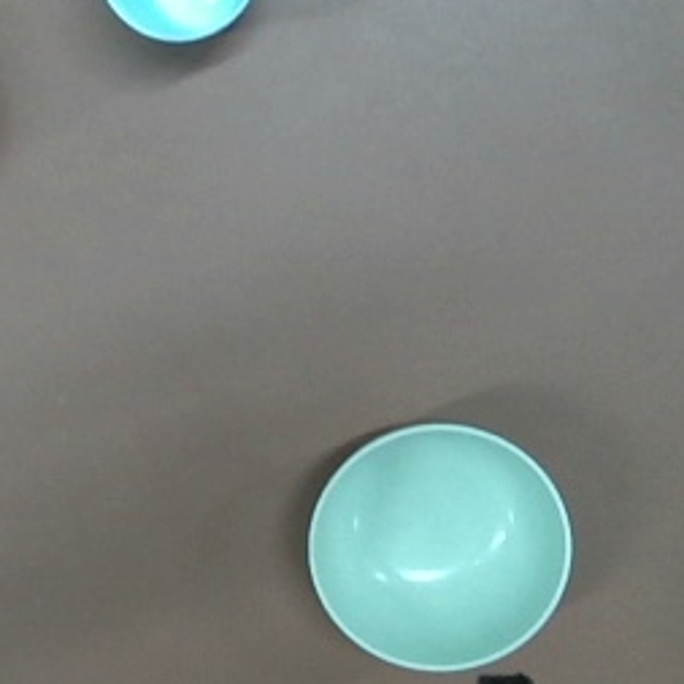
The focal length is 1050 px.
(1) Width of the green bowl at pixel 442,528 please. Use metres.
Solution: Around 0.137 metres.
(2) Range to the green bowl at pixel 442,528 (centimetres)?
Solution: Around 58.8 centimetres.
